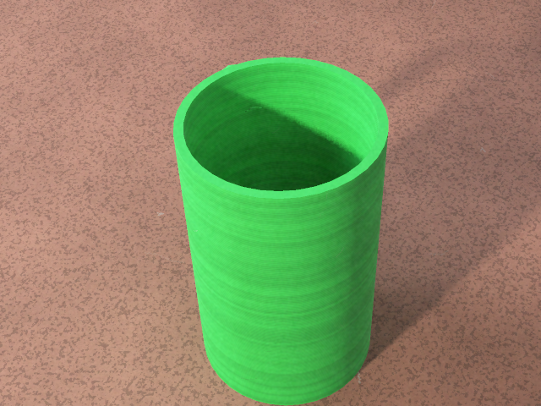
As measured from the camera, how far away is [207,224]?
26.3cm

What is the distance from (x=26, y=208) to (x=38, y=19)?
152 mm

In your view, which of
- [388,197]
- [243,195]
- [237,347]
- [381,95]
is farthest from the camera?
[381,95]

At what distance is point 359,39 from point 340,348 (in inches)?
8.81

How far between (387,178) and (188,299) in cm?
11.1

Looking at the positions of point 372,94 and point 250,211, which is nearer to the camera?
point 250,211

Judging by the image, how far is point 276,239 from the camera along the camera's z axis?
0.254 meters

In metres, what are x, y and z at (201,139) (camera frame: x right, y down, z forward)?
(-0.023, -0.021, 0.287)

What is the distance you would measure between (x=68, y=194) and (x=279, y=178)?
12.3cm

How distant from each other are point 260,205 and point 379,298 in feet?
0.407

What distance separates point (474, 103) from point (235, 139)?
0.178 meters

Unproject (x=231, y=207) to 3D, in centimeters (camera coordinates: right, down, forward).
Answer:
(-1.1, 0.1, 24.9)

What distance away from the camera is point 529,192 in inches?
15.40

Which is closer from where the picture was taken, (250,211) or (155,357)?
(250,211)

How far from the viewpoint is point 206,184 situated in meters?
0.249

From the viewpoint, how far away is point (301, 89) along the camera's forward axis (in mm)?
291

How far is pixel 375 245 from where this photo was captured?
0.287 meters

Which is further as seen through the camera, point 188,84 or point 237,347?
point 188,84

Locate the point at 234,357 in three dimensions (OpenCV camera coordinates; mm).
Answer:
(-13, 55, 307)

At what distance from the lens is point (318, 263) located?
264mm

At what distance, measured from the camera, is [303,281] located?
10.56 inches

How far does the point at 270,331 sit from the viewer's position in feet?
0.941

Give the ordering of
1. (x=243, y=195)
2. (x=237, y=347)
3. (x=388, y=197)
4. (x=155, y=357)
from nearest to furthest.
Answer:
(x=243, y=195), (x=237, y=347), (x=155, y=357), (x=388, y=197)
